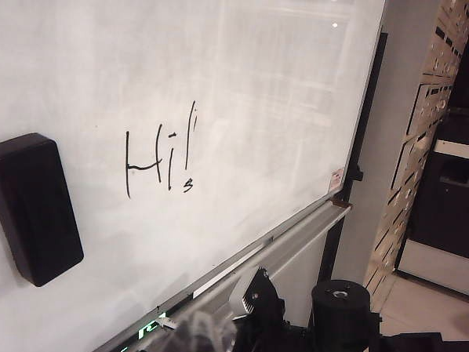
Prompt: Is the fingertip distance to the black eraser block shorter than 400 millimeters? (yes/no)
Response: Yes.

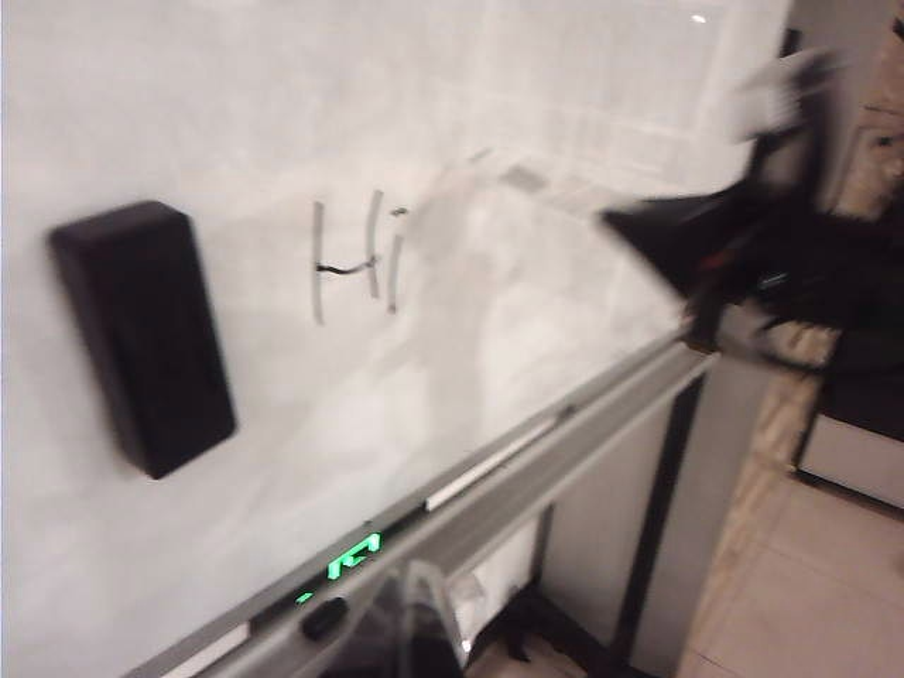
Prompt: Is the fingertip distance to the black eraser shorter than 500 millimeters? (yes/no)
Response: Yes.

